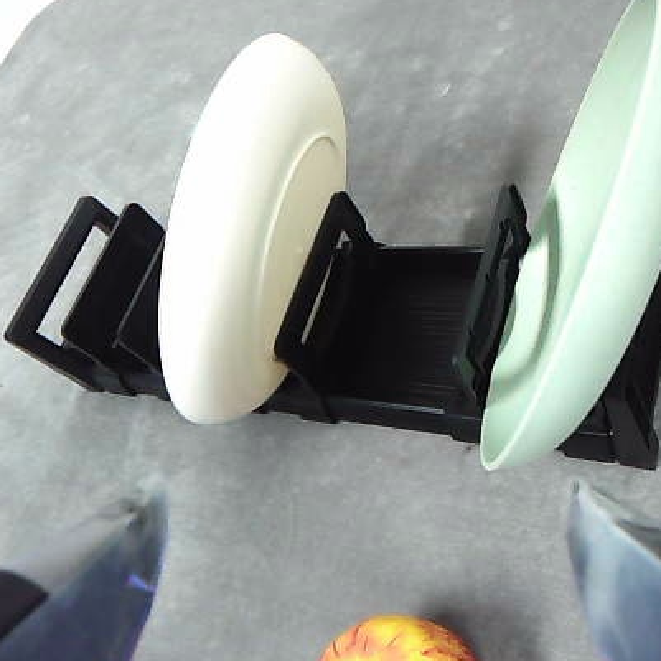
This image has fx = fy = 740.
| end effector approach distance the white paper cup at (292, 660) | no white paper cup visible |
| rack pixel | (389, 318) |
